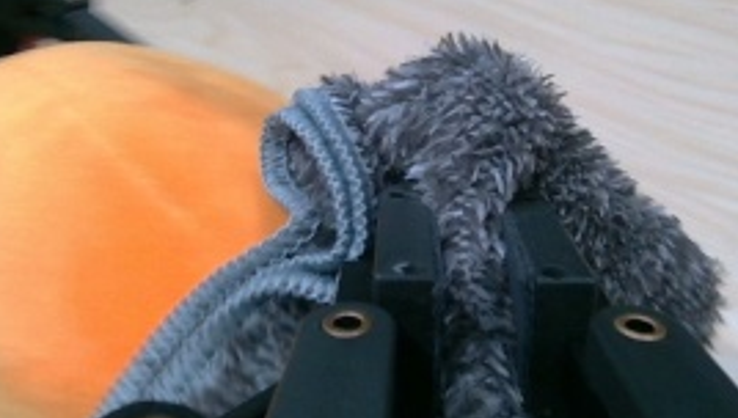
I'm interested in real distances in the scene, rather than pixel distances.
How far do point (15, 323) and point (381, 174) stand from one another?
0.065 meters

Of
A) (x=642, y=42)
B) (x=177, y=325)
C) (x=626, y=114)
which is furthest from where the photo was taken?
(x=642, y=42)

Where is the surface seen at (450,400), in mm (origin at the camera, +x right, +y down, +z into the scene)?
(11, 25, 79)

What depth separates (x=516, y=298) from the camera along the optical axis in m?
0.080

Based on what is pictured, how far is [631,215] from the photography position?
0.102m

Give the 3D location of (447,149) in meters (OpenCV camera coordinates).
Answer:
(0.012, -0.009, 0.093)

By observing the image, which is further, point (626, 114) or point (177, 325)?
point (626, 114)

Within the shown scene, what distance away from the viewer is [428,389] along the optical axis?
76 millimetres

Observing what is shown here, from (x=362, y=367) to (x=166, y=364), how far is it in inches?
1.53

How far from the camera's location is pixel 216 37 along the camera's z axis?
37.8cm

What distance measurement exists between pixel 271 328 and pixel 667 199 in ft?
0.618

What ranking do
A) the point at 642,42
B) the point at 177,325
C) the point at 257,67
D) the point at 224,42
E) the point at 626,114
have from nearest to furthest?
the point at 177,325 → the point at 626,114 → the point at 642,42 → the point at 257,67 → the point at 224,42

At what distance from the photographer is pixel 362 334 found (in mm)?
67

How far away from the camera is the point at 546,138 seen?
3.83 inches

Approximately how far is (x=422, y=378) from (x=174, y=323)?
0.038 meters

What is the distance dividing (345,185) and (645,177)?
7.19 inches

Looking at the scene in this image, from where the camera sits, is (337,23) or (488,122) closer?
(488,122)

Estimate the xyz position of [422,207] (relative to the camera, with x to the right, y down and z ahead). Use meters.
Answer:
(0.008, 0.000, 0.088)

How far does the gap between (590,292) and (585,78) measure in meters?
0.237

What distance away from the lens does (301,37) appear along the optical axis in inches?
14.13

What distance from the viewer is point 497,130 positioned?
0.095 m

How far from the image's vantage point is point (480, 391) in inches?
3.08

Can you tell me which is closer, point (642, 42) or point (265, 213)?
point (265, 213)
